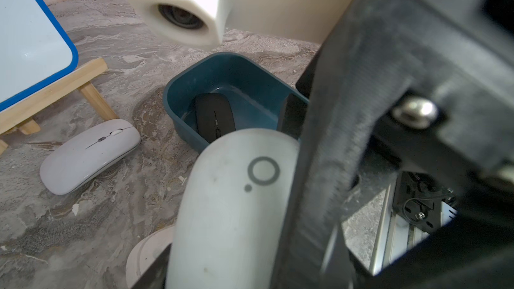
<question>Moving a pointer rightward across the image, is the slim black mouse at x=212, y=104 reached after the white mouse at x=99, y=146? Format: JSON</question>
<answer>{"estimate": "yes"}</answer>
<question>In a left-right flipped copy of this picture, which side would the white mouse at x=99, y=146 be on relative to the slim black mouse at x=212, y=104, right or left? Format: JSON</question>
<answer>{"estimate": "right"}</answer>
